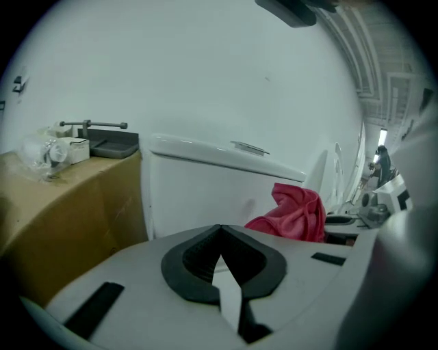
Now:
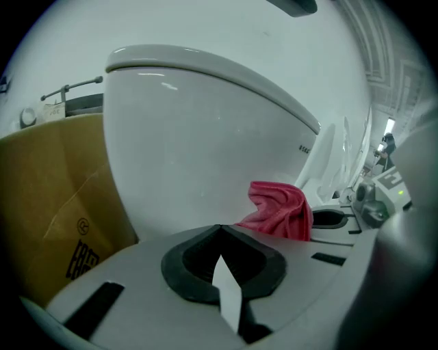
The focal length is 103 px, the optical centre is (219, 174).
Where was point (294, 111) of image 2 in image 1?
[283, 175]
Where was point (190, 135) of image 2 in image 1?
[215, 202]
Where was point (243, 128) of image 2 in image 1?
[247, 194]
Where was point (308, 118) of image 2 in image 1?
[294, 175]
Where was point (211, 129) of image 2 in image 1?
[228, 198]
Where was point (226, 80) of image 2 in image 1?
[240, 169]
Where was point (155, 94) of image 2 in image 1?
[195, 180]
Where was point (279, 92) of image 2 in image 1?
[273, 167]
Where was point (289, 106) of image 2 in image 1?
[279, 174]
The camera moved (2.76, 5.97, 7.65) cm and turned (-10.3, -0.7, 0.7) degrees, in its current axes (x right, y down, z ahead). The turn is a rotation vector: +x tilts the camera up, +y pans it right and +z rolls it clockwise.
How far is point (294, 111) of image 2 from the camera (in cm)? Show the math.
In image 1: (283, 175)
Lens distortion: too large to triangulate
Depth ≈ 12.1 cm
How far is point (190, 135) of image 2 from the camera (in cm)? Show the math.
In image 1: (215, 202)
Lens distortion: small
With the camera's turn undone = (215, 202) rotated by (10.3, 0.7, -0.7) degrees = (217, 183)
Shift in y = 183 − 135 = 48 px
Pixels from centre = 183 − 174 = 9 px
Depth = (focal length × move down − pixels from centre × move ahead) / shift = (103 × 5.97 − 9 × 7.65) / 48 = (614.91 − 68.85) / 48 = 546.06 / 48 = 11.4 cm
